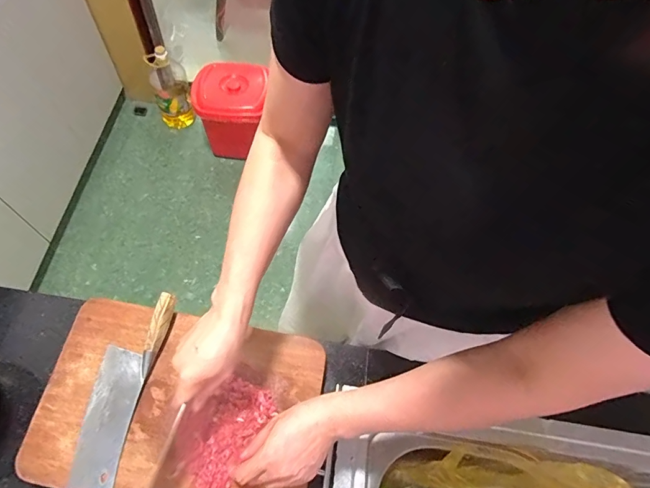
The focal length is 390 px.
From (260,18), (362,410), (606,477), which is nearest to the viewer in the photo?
(362,410)

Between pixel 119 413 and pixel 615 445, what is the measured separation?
0.71 m

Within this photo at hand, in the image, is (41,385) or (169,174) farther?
(169,174)

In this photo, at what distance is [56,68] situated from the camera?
1277 millimetres

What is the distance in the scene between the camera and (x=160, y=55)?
146.4 centimetres

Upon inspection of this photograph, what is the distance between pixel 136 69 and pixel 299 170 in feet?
5.38

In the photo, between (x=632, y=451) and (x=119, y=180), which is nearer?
(x=632, y=451)

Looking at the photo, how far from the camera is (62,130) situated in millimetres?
1361

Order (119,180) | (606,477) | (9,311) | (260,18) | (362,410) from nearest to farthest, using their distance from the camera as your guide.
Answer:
1. (362,410)
2. (606,477)
3. (9,311)
4. (119,180)
5. (260,18)

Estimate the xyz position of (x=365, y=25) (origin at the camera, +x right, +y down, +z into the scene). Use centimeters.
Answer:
(2.2, -13.5, 25.8)

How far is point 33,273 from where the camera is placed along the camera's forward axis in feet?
4.16

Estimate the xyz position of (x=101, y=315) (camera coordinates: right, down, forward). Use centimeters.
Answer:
(-35.6, 11.3, 56.6)

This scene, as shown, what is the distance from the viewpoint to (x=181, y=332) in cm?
57.7

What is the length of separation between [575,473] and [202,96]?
57.40 inches

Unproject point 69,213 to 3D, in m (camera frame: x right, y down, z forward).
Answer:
(-1.018, -0.121, 1.433)

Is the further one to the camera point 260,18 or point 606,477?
point 260,18

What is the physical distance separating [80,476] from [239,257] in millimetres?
366

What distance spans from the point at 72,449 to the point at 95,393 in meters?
0.08

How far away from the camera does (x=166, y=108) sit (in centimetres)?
160.1

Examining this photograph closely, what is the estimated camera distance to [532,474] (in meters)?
0.53

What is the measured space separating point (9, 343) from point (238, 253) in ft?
1.44

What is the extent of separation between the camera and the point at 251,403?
0.52 m

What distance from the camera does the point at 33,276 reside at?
1.27 meters
